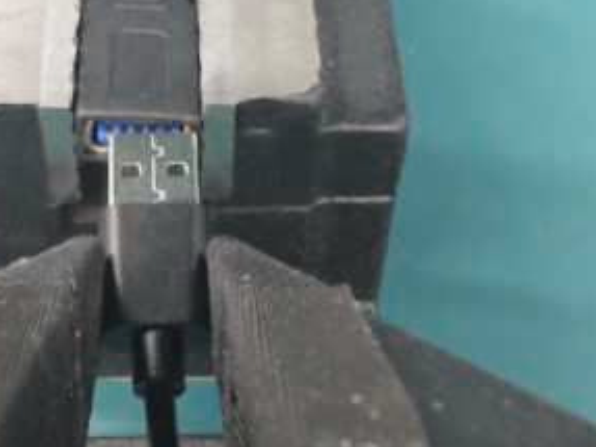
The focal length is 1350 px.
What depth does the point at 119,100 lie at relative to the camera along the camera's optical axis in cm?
19.7

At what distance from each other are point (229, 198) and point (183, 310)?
0.046 metres

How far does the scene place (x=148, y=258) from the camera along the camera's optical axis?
0.550ft

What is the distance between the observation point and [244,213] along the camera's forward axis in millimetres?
215

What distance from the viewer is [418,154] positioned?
278mm

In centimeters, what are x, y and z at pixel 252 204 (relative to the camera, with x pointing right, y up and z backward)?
(-0.7, 0.3, -21.3)

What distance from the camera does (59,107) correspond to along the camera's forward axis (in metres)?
0.193

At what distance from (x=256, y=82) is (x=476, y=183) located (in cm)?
8.5

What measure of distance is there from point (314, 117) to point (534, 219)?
8.0cm

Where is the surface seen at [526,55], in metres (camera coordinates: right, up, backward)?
(0.049, 0.036, -0.301)

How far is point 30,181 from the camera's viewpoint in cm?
20.6

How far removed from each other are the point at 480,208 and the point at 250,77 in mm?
83

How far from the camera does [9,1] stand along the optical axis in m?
0.207

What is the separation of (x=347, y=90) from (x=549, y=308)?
6.7 centimetres

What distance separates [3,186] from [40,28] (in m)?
0.025

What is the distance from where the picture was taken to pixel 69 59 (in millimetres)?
199

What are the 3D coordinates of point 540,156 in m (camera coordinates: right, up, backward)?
(0.049, 0.013, -0.280)

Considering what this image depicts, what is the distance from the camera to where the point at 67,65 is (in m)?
0.199
